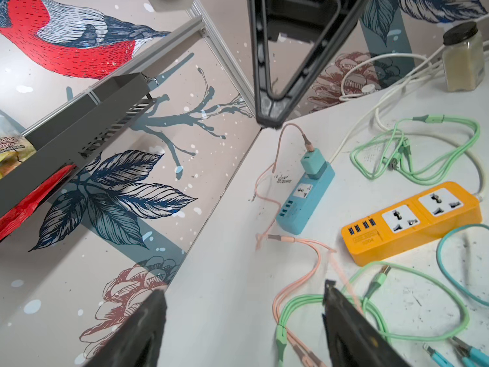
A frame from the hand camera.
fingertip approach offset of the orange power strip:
16.6cm
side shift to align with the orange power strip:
right 22.6cm
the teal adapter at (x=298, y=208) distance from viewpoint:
42.4cm
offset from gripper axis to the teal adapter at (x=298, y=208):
right 10.5cm, then down 16.2cm
